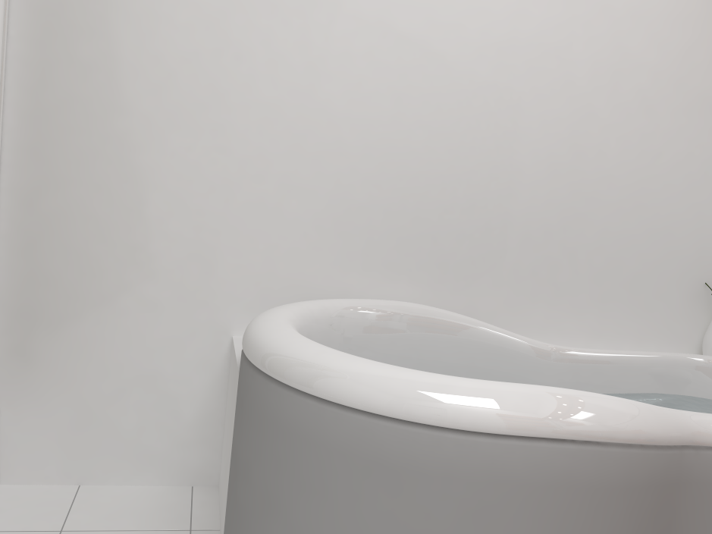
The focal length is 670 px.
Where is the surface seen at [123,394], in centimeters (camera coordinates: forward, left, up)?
(203, 70, -39)

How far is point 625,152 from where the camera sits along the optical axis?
229 centimetres

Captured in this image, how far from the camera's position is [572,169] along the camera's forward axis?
7.41 ft

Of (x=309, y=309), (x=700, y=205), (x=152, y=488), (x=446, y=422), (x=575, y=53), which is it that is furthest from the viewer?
(x=700, y=205)

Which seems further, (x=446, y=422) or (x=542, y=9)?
(x=542, y=9)

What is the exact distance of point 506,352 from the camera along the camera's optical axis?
2.06 meters

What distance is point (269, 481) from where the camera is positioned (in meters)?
1.35

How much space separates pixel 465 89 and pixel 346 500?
1.39m

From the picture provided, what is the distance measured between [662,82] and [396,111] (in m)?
0.95

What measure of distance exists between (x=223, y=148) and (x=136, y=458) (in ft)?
3.23

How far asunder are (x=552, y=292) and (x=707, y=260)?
0.61m

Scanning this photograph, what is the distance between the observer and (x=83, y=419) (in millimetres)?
2019

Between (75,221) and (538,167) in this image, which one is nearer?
(75,221)

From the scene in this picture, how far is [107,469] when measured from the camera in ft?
6.73

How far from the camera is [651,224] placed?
235cm

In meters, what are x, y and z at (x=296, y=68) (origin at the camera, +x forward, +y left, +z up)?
(2.02, 0.18, 0.60)

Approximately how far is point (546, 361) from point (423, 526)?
0.98 meters

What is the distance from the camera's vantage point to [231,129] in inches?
78.8

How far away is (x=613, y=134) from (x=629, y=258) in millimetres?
433

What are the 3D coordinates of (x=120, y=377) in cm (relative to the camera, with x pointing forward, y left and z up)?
(203, 71, -33)

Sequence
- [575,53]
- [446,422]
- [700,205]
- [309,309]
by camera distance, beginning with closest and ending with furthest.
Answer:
1. [446,422]
2. [309,309]
3. [575,53]
4. [700,205]

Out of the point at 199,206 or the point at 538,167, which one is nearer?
the point at 199,206

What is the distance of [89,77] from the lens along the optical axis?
6.23 feet
